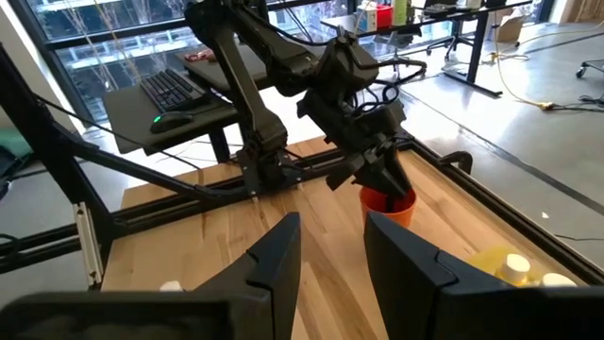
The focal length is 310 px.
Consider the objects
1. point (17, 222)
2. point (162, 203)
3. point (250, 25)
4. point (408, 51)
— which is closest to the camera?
point (250, 25)

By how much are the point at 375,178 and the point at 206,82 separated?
2.714 feet

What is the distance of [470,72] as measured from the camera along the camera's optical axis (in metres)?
3.141

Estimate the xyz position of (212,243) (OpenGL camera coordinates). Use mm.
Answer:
(-186, -144, -595)

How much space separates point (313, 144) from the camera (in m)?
0.859

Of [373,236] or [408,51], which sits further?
[408,51]

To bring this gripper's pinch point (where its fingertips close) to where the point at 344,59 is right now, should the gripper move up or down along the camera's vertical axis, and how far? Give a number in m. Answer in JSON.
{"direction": "up", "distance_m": 0.159}

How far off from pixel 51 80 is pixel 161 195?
3.131 m

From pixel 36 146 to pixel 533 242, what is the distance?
84.5cm

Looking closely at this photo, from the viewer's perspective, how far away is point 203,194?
65.6cm

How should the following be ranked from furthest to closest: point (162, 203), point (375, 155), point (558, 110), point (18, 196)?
point (558, 110) > point (18, 196) > point (162, 203) > point (375, 155)

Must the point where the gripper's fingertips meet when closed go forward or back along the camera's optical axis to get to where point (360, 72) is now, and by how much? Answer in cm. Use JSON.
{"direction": "forward", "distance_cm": 28.4}

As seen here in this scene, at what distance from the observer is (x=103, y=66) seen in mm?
3085

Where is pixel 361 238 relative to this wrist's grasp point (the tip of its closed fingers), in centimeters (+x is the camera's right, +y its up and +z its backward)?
(8.8, -10.8, -45.3)

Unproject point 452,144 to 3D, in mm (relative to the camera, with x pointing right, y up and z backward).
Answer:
(1103, 187, -2333)

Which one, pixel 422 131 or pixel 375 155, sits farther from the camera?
pixel 422 131

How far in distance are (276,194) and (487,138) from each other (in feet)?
7.278

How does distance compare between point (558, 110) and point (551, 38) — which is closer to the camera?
point (558, 110)

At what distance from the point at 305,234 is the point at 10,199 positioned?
114.70 inches

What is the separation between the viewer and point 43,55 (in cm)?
285.2

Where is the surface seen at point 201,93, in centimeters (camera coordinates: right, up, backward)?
(-35.9, 25.7, -102.6)

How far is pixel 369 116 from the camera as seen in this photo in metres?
0.425

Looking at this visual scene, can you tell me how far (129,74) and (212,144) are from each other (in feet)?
8.017

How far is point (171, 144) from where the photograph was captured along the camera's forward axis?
889 millimetres

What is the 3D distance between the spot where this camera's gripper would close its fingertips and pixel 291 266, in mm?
36

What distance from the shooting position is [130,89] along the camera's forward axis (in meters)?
1.260

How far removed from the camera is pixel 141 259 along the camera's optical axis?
578mm
